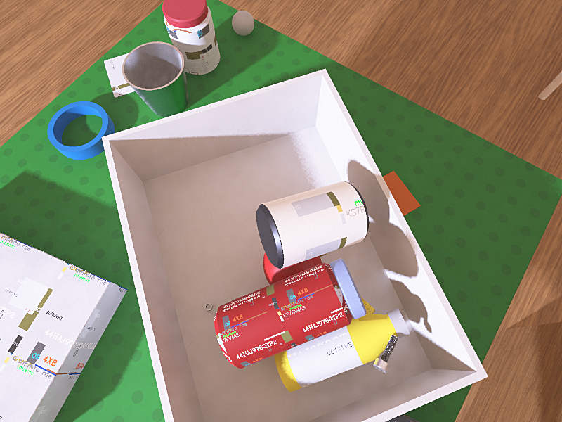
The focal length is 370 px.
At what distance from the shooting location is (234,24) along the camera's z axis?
650 millimetres

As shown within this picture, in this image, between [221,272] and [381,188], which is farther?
[221,272]

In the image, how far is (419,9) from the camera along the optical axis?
1.642 metres

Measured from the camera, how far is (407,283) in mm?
452

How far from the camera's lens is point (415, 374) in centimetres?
46.5

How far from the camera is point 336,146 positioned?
1.756ft

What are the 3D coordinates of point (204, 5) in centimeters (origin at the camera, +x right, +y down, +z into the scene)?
(-11.4, -30.3, 55.1)

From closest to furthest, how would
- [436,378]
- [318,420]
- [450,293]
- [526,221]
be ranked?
[436,378]
[318,420]
[450,293]
[526,221]

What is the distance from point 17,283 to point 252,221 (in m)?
0.304

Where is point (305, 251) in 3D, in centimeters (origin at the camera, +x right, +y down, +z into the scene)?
(2.6, 4.2, 39.1)

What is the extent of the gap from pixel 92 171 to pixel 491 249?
604mm

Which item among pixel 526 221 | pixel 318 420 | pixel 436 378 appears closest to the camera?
pixel 436 378

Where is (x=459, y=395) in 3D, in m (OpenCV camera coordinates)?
(0.220, 0.227, 0.458)

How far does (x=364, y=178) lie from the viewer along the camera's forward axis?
1.545ft

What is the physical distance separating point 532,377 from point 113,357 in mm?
938

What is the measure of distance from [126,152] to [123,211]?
10.7 centimetres

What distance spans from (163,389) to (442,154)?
1.650 feet

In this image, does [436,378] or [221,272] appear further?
[221,272]

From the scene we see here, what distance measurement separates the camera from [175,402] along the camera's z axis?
1.206 ft

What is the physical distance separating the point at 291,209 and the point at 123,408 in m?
0.326

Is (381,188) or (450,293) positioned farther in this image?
(450,293)

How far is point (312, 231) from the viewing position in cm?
38.6

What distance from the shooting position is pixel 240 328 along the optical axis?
0.359 m
